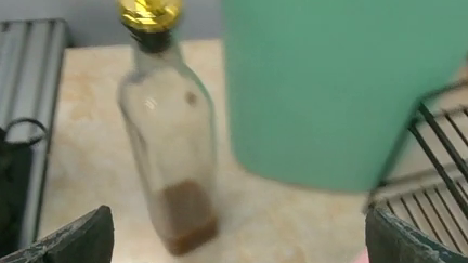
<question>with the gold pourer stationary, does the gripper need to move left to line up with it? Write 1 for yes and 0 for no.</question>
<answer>1</answer>
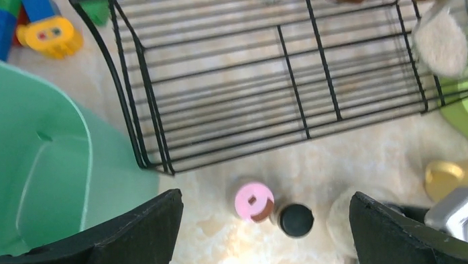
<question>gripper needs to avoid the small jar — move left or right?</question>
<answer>left</answer>
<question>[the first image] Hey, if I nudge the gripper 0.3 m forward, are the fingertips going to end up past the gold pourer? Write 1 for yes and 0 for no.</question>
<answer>1</answer>
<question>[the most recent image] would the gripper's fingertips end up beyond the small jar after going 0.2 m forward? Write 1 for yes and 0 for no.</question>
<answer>1</answer>
